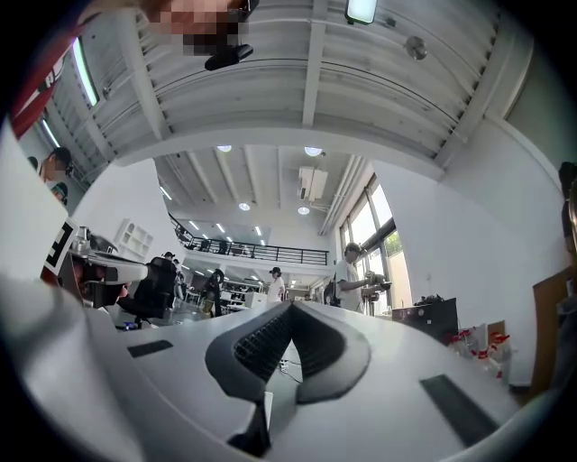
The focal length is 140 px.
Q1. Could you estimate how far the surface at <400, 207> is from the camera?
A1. 2.30 m.

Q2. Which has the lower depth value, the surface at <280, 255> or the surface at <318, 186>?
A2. The surface at <318, 186>.

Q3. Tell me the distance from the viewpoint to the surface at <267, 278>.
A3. 7.50 m.

